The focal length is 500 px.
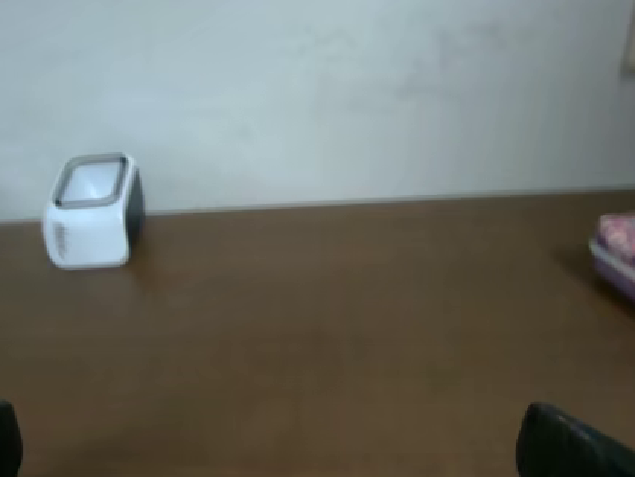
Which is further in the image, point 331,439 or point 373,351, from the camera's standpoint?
point 373,351

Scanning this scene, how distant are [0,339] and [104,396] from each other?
0.142 meters

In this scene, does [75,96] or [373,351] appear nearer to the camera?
[373,351]

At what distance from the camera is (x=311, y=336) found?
0.398 meters

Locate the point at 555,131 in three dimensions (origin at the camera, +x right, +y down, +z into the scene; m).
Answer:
(0.269, -0.122, 0.599)

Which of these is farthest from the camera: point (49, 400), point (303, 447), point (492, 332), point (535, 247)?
point (535, 247)

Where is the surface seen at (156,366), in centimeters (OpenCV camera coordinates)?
(-12.5, 9.9, 37.0)

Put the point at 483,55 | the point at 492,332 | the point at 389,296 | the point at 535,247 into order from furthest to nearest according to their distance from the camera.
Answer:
the point at 483,55
the point at 535,247
the point at 389,296
the point at 492,332

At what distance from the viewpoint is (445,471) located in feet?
0.940

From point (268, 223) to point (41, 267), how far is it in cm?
26.3

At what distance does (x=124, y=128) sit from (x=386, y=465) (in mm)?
485

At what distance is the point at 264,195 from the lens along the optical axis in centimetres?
62.9

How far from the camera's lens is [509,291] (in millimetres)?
445

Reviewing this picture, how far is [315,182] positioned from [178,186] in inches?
6.88

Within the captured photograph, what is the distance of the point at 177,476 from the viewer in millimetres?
283

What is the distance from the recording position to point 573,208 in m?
0.591

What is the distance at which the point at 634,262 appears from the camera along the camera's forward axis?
0.396 metres

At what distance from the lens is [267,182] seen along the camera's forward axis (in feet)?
2.035

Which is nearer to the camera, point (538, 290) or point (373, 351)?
point (373, 351)

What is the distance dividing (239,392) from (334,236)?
9.72 inches

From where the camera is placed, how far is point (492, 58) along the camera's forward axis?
1.838 ft

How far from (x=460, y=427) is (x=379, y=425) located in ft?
0.161

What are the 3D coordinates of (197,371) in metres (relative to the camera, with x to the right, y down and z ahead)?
(-0.091, 0.100, 0.363)
